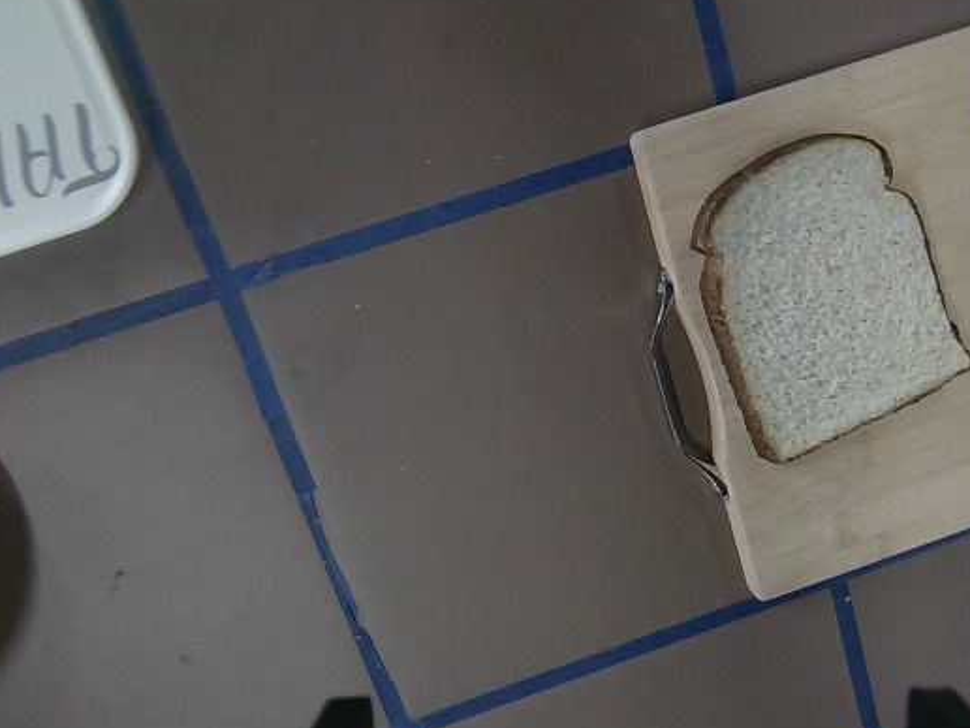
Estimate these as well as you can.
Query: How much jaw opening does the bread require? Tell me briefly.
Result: Somewhere near 0.10 m.
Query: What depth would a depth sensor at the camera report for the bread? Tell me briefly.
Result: Somewhere near 0.41 m.
